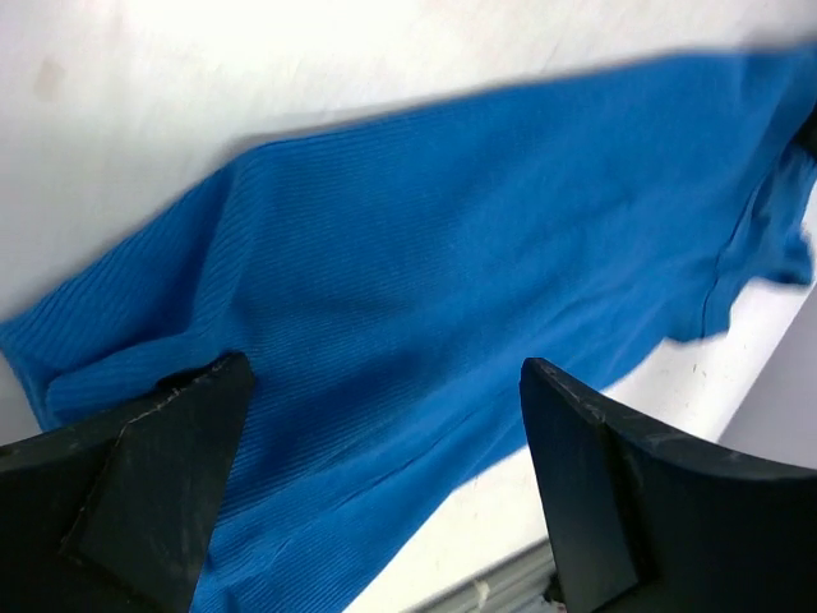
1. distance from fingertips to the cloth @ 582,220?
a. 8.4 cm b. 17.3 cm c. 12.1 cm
c
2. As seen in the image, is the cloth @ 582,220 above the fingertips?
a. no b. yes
b
